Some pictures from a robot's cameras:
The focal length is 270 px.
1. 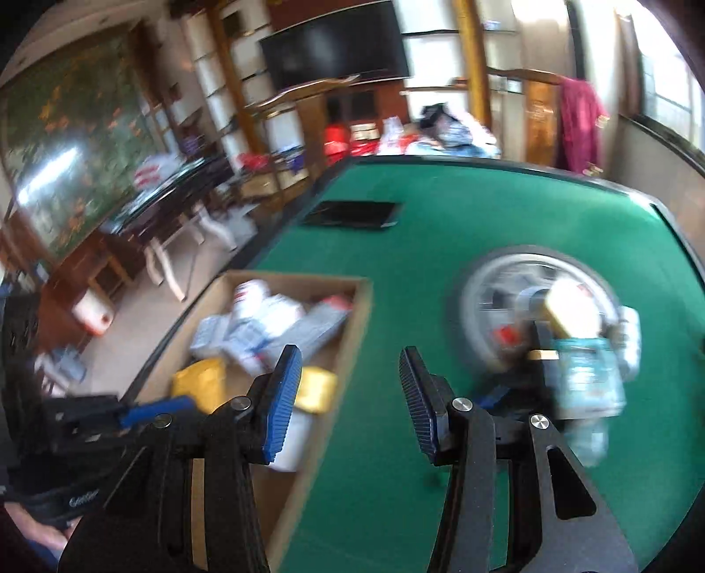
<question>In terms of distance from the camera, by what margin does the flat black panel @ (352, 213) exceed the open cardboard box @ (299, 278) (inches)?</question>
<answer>5.5in</answer>
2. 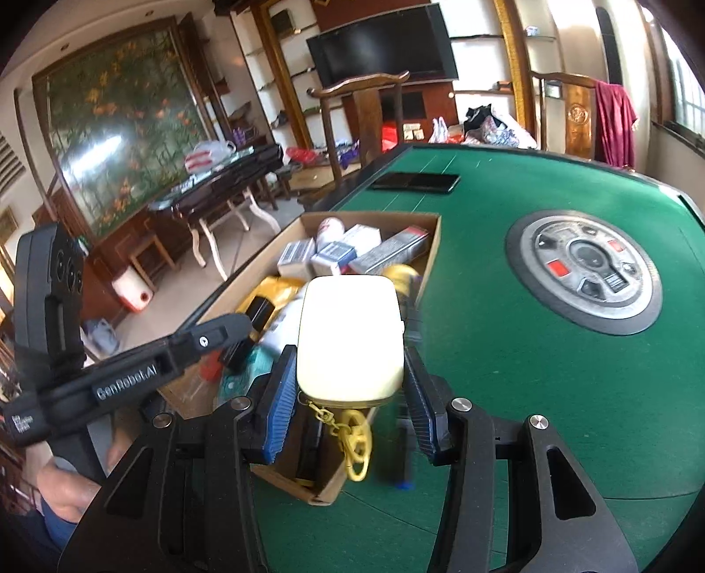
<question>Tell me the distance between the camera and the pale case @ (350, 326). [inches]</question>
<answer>4.4in</answer>
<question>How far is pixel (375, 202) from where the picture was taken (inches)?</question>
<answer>17.0in</answer>
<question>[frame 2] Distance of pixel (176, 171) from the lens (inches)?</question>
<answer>91.7in</answer>
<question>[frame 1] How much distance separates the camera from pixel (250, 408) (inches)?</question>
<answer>2.9in</answer>
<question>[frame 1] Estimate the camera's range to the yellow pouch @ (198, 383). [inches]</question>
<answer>8.6in</answer>
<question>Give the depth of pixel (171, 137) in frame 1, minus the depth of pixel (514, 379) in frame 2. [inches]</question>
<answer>85.4in</answer>
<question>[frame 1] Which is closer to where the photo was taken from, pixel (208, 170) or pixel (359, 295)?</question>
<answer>Pixel (359, 295)</answer>
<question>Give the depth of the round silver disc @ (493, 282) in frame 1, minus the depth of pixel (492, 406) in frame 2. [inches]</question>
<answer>4.5in</answer>
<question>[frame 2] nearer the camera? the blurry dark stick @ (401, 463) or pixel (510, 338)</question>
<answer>The blurry dark stick @ (401, 463)</answer>
